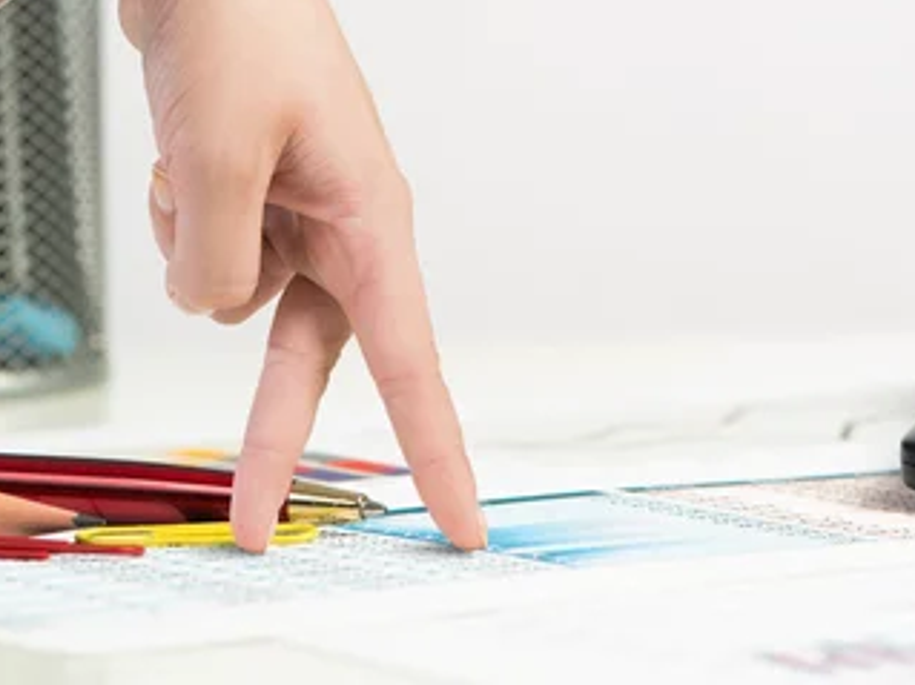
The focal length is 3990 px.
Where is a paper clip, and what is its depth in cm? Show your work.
Position in the image: (190, 534)
Edge pixels: (76, 537), (316, 531)
Size in pixels = √((316 − 76)² + (537 − 531)²) = 240 px
Actual size ≈ 5.1 cm
Depth = focal length × actual size / size in pixels = 3990 × 5.1 / 240 = 84.8 cm
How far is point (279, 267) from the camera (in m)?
0.883
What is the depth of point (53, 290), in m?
1.268
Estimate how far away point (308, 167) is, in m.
0.849
